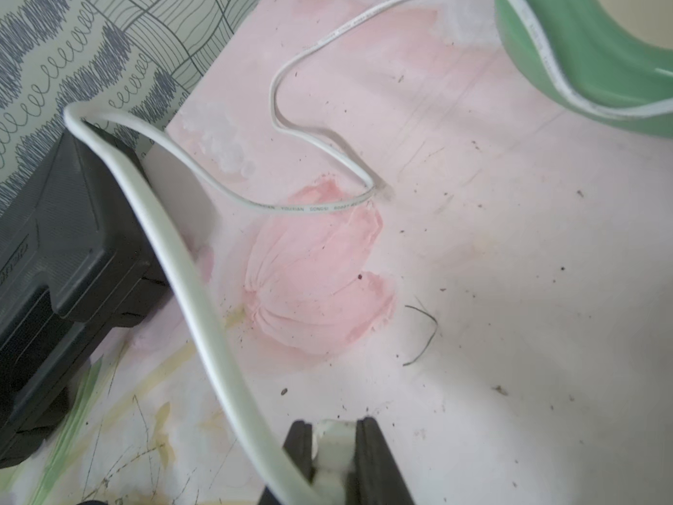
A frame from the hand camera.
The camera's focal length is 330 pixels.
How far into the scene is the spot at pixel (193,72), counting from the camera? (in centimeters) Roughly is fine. Somewhere near 36 centimeters.
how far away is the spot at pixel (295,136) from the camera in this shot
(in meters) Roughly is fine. 0.26 meters from the camera.
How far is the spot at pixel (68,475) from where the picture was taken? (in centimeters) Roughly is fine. 25 centimeters from the camera.
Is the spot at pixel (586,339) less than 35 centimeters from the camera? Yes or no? yes
